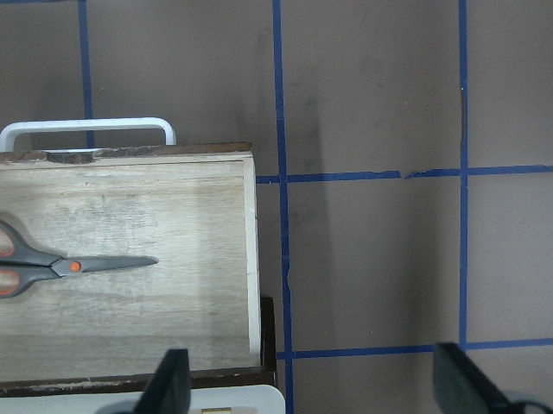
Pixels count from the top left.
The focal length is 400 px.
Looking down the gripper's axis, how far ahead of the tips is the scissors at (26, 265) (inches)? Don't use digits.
nine inches
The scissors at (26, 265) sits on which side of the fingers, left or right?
left
